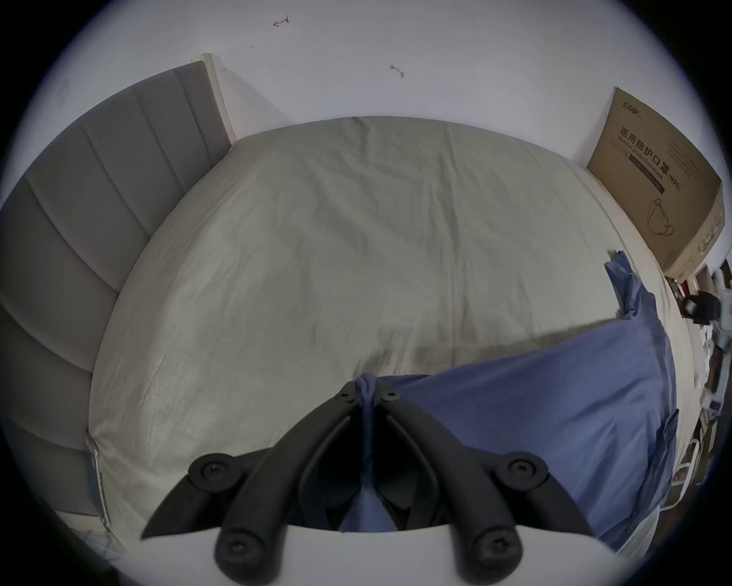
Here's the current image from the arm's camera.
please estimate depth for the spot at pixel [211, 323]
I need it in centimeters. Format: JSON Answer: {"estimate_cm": 19.5}
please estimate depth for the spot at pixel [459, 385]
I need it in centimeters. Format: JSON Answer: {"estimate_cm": 15.6}
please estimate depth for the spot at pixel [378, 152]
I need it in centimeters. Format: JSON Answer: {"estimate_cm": 36.9}
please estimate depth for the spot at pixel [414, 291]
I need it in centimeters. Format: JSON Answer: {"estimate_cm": 20.6}
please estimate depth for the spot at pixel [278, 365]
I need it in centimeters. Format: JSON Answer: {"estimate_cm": 17.3}
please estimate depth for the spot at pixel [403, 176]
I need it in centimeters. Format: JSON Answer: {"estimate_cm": 31.6}
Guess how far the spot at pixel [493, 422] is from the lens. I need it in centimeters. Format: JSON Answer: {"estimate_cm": 14.1}
